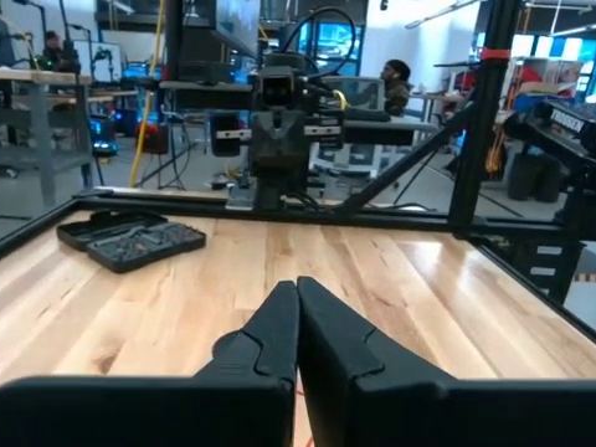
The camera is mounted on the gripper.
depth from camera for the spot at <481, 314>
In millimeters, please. ~522mm
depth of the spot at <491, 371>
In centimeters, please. ~41.7cm
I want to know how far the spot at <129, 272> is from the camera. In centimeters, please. ~53.5cm
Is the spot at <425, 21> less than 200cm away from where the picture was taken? no
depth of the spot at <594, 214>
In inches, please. ~32.6in
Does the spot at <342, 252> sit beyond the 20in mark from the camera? yes
